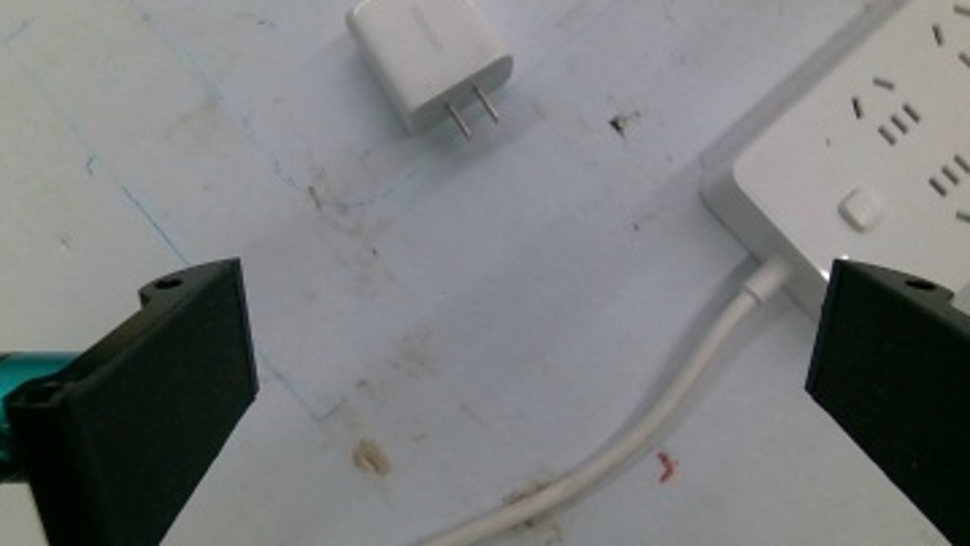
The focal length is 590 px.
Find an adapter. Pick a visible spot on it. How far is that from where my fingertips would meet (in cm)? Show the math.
Where the fingertips would meet: pixel (528, 312), depth ≈ 11.4 cm
Adapter: pixel (436, 52), depth ≈ 21.5 cm
Forward = object depth - fingertip depth = 21.5 - 11.4 = 10.1 cm
Right of the fingertips ≈ -2.5 cm
Down from the fingertips ≈ -8.8 cm
Straight-line distance = sqrt(forward^2 + right^2 + down^2) = sqrt(10.1^2 + (-2.5)^2 + (-8.8)^2) = 13.6 cm
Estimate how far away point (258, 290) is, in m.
0.233
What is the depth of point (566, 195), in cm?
23.6
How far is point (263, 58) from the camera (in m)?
0.244
